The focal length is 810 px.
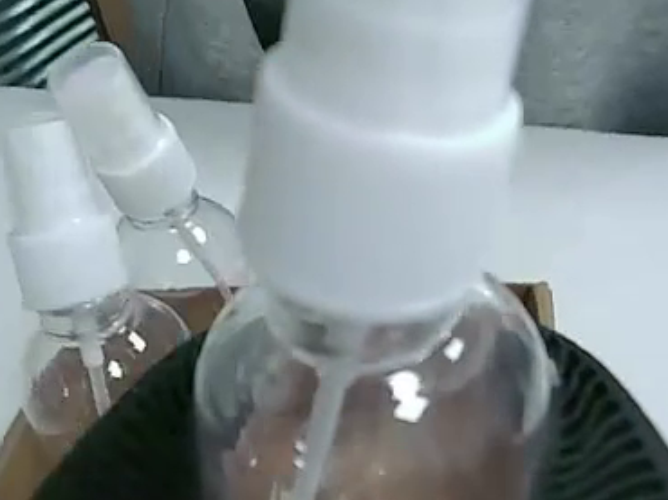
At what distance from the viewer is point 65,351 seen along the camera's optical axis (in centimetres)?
17.3

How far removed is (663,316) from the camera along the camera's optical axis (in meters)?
0.30

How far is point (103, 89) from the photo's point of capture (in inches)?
6.87

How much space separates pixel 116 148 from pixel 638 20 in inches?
9.86

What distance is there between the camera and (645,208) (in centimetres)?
35.4

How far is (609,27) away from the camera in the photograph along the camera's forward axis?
1.134 ft

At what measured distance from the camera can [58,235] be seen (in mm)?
163

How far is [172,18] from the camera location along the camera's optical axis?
43.5 cm

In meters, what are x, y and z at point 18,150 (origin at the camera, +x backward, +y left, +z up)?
(-0.162, 0.060, 0.019)

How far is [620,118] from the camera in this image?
1.211 ft

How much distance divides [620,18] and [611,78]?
28 mm

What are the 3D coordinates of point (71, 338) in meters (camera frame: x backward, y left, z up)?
(-0.172, 0.053, -0.018)

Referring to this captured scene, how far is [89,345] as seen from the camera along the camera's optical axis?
0.17m

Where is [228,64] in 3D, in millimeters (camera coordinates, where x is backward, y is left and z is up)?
(-436, 56, 99)

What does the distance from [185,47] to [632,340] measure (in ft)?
0.91
